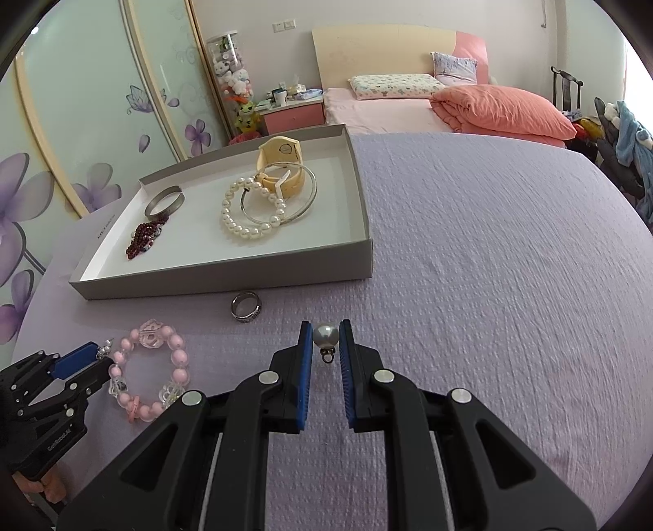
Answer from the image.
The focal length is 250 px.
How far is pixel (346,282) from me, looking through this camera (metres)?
0.166 m
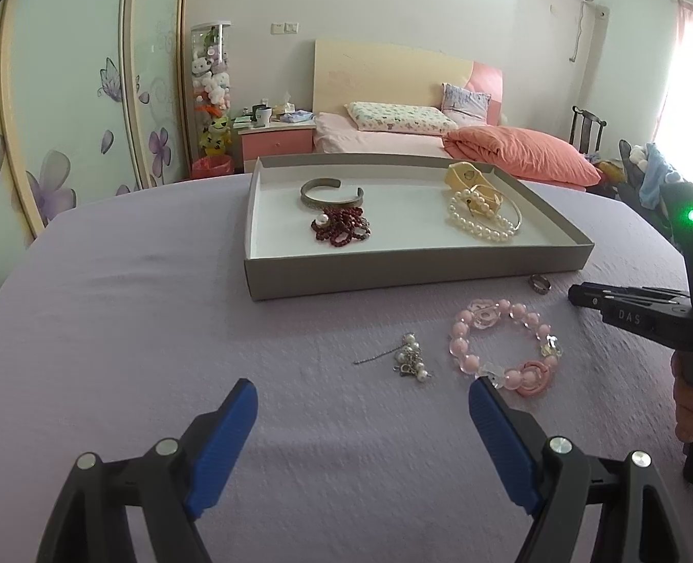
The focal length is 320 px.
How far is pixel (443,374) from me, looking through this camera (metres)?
0.174 m
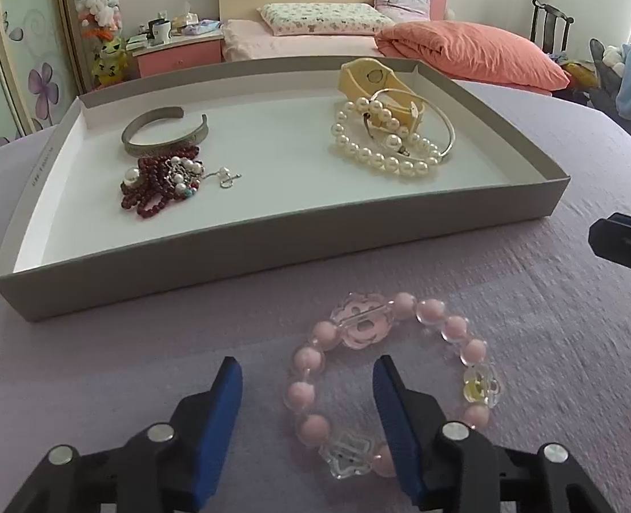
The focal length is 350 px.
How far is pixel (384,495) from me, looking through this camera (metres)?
0.100 m
